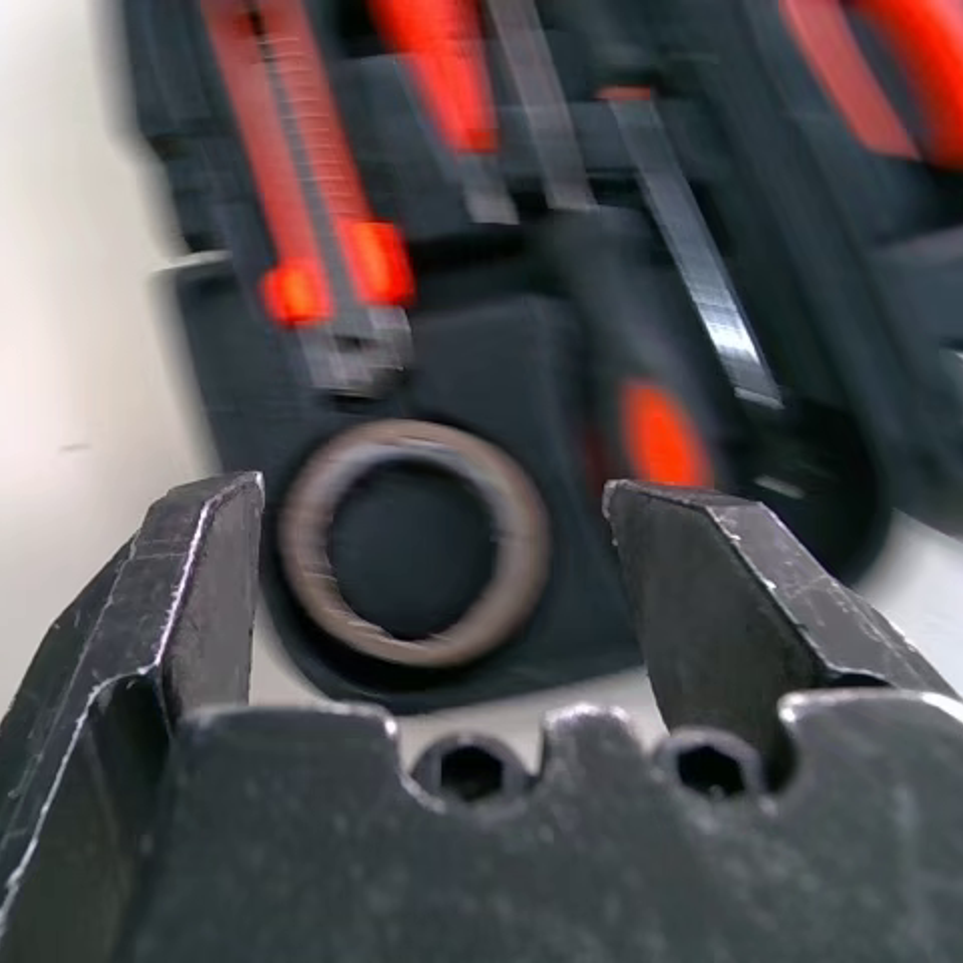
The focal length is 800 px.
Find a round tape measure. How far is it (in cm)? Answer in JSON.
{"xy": [412, 538], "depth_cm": 16.4}
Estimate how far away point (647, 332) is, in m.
0.178
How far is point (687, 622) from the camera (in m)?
0.086
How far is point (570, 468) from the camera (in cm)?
16.8
